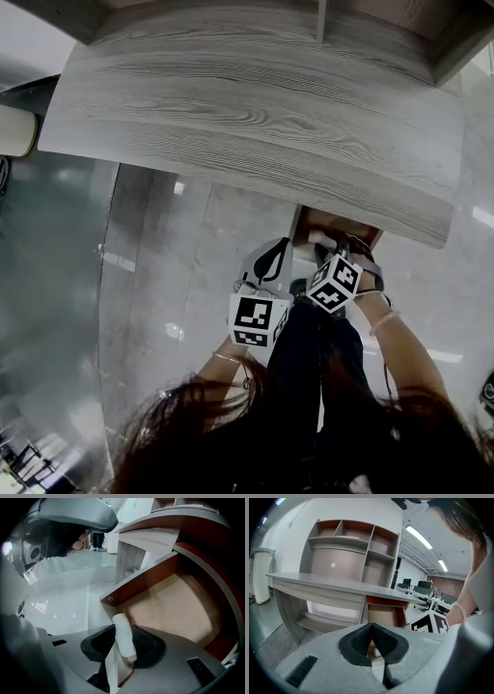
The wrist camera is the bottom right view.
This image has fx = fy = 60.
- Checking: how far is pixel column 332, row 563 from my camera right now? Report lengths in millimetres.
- 459mm
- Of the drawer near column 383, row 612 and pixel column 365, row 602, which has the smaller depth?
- pixel column 365, row 602
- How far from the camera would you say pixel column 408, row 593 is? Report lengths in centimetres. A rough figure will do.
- 252cm
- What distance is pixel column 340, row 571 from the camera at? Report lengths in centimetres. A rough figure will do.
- 50cm
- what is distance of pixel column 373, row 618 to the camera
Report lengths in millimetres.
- 245mm
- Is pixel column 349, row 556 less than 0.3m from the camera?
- no
